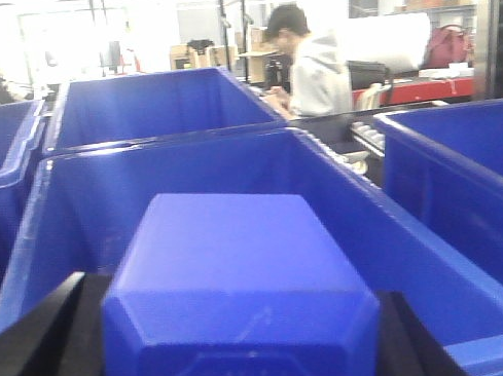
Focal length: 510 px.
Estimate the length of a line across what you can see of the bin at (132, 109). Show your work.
Physical size ~ 34.3 cm
Opposite edges: (53, 119), (254, 95)
Size in the image = sqrt((254 - 53)**2 + (119 - 95)**2) = 202 px
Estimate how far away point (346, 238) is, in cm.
56.5
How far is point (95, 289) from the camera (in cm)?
11.1
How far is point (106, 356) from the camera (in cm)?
8.1
